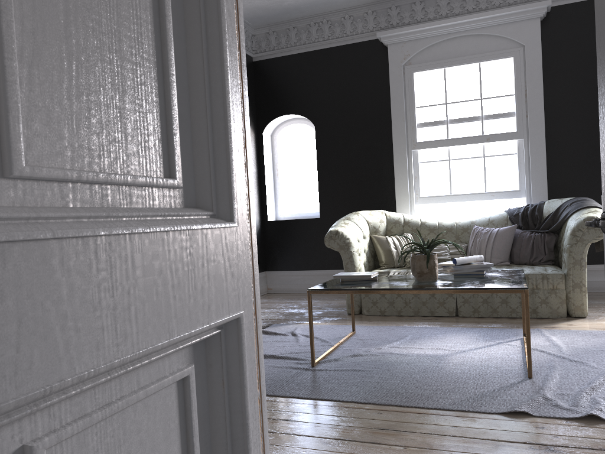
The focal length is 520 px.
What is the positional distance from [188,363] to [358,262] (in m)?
4.94

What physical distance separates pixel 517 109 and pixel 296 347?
4.20 meters

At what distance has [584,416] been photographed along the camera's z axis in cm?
256

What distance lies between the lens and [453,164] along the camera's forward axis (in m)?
6.81

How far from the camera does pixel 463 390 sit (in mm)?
3068

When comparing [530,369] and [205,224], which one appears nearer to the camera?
[205,224]

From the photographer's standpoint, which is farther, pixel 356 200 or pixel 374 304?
pixel 356 200

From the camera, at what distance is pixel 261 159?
7831mm

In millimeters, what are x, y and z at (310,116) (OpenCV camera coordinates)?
(114, -1732, 7517)

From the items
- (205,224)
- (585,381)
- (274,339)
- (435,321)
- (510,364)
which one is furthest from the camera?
(435,321)

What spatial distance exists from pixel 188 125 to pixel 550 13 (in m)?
6.79

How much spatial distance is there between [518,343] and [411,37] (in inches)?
171

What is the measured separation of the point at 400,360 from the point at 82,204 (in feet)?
11.2

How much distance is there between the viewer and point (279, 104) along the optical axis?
768cm

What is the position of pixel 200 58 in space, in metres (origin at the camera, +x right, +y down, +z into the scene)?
(-0.18, -0.31, 0.91)

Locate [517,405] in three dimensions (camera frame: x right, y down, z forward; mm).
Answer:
(1122, 879, 2737)

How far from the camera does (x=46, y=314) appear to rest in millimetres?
556

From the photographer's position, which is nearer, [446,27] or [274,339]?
[274,339]

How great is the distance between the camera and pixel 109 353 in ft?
2.10

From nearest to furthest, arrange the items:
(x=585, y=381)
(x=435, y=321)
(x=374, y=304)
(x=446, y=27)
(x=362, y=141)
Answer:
(x=585, y=381) < (x=435, y=321) < (x=374, y=304) < (x=446, y=27) < (x=362, y=141)

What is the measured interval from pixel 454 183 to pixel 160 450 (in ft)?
21.3

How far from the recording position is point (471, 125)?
6652mm

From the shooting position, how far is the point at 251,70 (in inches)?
306
